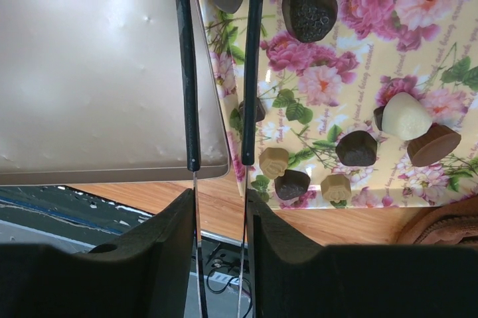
If only the left half of the picture were kept, would the part of the flower-print tray at x=429, y=49 be cropped out?

Yes.

Measuring sideways from the flower-print tray at x=429, y=49, which edge of the frame, left or right, could a ruler reach in the shortest distance?

Right.

